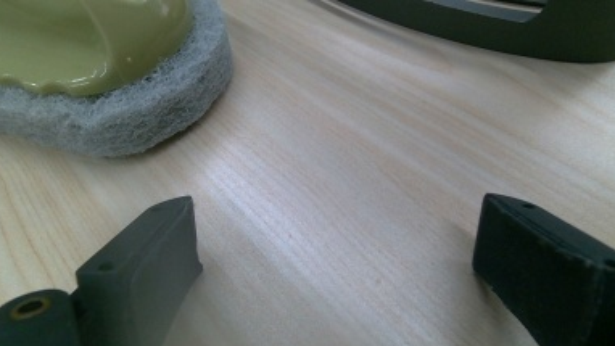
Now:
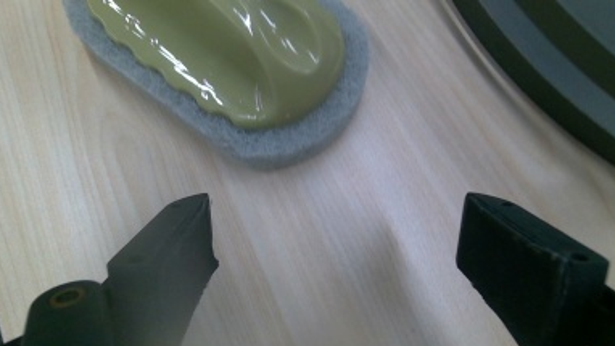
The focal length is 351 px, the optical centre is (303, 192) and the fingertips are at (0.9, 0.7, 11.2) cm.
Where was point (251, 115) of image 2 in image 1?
[89, 75]
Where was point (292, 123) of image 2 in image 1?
[142, 76]
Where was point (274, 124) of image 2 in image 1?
[120, 80]
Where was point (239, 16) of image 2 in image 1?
out of view
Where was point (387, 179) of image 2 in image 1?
[285, 128]
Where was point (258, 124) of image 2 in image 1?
[99, 83]
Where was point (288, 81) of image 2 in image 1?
[118, 15]
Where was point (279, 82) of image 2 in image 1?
[107, 22]
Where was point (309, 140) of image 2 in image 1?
[168, 88]
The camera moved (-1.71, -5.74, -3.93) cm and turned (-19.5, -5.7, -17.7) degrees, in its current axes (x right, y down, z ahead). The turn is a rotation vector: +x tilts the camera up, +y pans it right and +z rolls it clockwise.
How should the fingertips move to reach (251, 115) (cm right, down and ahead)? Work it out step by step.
Same point in image 1: (89, 75)
Lens distortion: small
With the camera's turn undone = (89, 75) rotated by (19.5, 5.7, 17.7) degrees = (164, -139)
Disparity in y = -139 − 115 = -254 px
Pixels from centre = -139 − 192 = -331 px
Depth = (focal length × move down − pixels from centre × move ahead) / disparity = (351 × (-5.74) − (-331) × (-3.93)) / (-254) = (-2014.74 − 1300.83) / (-254) = -3315.57 / (-254) = 13.1 cm
Right of the camera = (x − centre x) × depth / focal length = (251 − 303) × 13.1 / 351 = -1.9 cm
Down from the camera = (y − centre y) × depth / focal length = (115 − 192) × 13.1 / 351 = -2.9 cm
Offset = (right, down, depth) − fingertips = (-1.9, -2.9, 13.1) − (0.9, 0.7, 11.2) = (-2.8, -3.6, 1.9) cm
Between the fingers? no
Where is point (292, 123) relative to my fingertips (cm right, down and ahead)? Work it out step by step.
Same point in image 1: (142, 76)
Lens distortion: small
With the camera's turn undone = (142, 76) rotated by (19.5, 5.7, 17.7) degrees = (222, -121)
Disparity in y = -121 − 123 = -244 px
Pixels from centre = -121 − 192 = -313 px
Depth = (focal length × move down − pixels from centre × move ahead) / disparity = (351 × (-5.74) − (-313) × (-3.93)) / (-244) = (-2014.74 − 1230.09) / (-244) = -3244.83 / (-244) = 13.3 cm
Right of the camera = (x − centre x) × depth / focal length = (292 − 303) × 13.3 / 351 = -0.4 cm
Down from the camera = (y − centre y) × depth / focal length = (123 − 192) × 13.3 / 351 = -2.6 cm
Offset = (right, down, depth) − fingertips = (-0.4, -2.6, 13.3) − (0.9, 0.7, 11.2) = (-1.3, -3.3, 2.1) cm
Between the fingers? no
